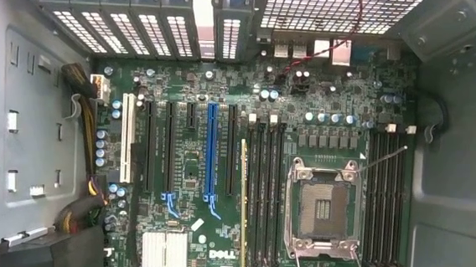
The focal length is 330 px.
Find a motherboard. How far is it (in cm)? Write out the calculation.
Pixel: (265, 168)
Opposite edges: (107, 189), (410, 185)
Apparent size = sqrt((410 - 107)^2 + (189 - 185)^2) = 303 px
Real size ≈ 30.6 cm
Distance from the camera = focal length * real size / apparent size = 330 * 30.6 / 303 = 33.3 cm
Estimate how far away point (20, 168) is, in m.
0.220
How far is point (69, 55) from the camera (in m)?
0.281
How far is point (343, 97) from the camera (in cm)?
33.3
